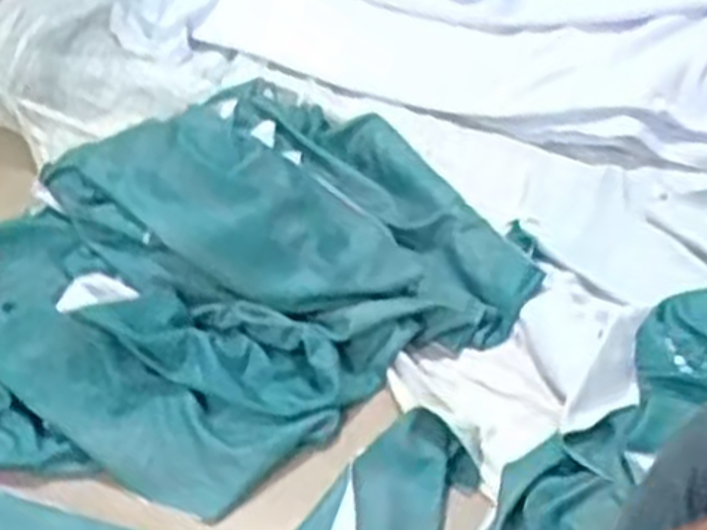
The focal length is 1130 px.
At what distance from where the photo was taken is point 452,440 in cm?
73.3

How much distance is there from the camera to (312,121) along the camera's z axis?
978mm

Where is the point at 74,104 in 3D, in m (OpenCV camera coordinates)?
(-0.255, -0.147, 1.027)

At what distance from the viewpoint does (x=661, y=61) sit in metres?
1.038

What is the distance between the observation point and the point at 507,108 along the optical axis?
105.7cm

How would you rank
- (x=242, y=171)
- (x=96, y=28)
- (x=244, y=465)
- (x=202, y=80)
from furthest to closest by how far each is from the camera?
1. (x=96, y=28)
2. (x=202, y=80)
3. (x=242, y=171)
4. (x=244, y=465)

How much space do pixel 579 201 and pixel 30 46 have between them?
0.546 m

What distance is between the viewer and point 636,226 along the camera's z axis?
890mm

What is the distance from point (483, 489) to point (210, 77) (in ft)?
1.609

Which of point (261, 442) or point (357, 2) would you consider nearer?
point (261, 442)

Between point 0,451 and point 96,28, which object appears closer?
point 0,451

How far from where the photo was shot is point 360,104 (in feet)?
3.330

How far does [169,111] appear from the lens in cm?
101.6

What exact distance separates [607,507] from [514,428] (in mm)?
89

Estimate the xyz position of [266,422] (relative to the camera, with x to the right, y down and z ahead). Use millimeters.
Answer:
(-58, 106, 763)

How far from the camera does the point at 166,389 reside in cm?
76.9

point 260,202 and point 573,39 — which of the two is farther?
point 573,39

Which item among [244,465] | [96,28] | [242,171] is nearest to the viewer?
[244,465]

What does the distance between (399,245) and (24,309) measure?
10.93 inches

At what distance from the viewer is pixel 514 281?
0.834 m

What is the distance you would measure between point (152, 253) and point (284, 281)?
94mm

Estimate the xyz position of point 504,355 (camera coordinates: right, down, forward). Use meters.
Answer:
(0.107, 0.064, 0.811)

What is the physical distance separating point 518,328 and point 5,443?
364 millimetres
